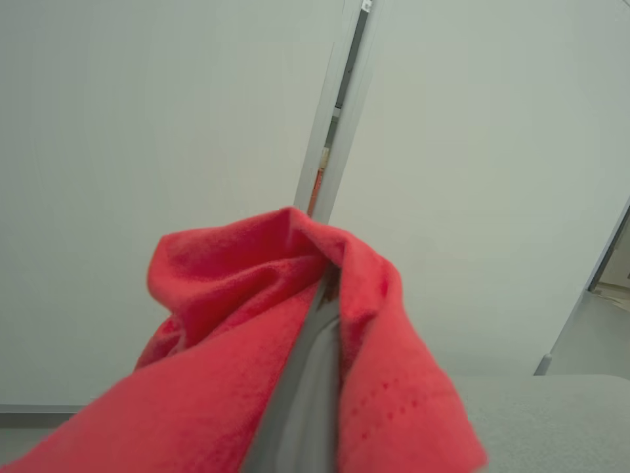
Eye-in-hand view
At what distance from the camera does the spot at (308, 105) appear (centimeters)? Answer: around 59 cm
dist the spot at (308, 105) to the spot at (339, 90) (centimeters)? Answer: around 7 cm
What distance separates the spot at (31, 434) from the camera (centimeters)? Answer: around 63 cm
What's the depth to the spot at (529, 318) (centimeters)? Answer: around 97 cm
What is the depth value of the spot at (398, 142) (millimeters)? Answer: around 657 mm
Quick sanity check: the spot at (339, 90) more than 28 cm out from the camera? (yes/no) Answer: yes
